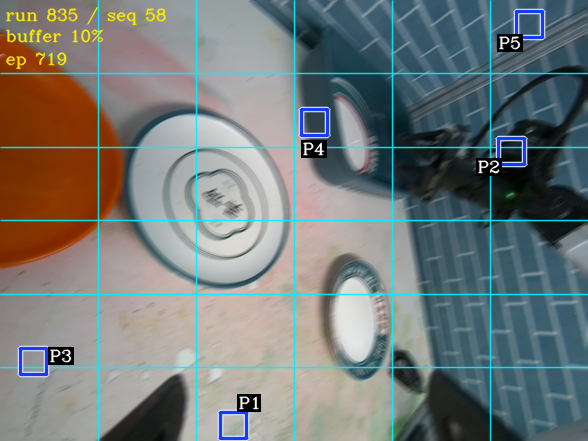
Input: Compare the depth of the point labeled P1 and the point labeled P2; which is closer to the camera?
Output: point labeled P1
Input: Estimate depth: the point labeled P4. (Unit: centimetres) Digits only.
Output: 41
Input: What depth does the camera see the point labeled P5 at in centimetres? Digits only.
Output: 53
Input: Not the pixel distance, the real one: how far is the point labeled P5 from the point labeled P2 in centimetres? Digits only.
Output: 39
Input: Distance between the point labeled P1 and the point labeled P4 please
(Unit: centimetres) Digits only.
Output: 40
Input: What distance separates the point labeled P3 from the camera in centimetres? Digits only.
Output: 17
